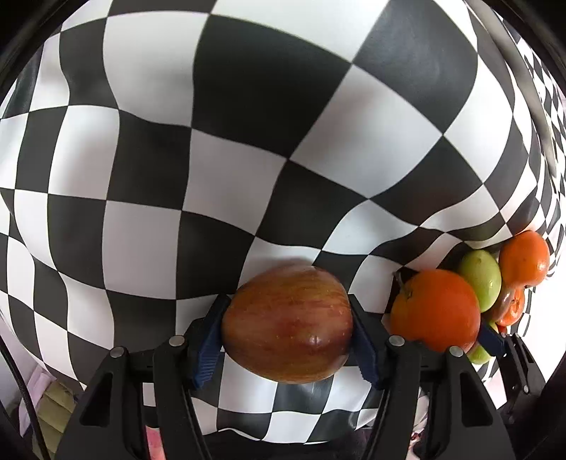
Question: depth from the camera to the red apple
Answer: roughly 7.4 cm

